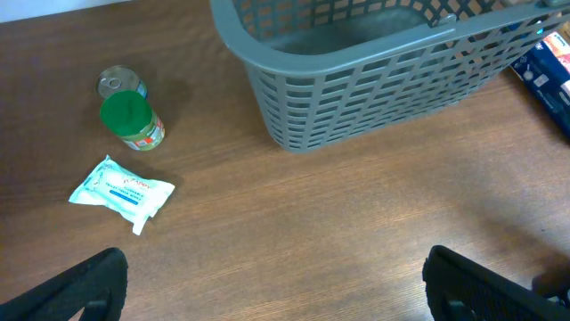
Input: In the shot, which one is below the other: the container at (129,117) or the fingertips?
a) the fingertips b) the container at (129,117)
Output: a
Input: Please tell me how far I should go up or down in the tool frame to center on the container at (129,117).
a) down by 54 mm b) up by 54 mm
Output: a
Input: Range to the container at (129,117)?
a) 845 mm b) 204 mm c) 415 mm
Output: c
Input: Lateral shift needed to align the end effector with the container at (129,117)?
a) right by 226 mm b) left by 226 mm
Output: b
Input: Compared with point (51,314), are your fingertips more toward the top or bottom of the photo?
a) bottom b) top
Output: b
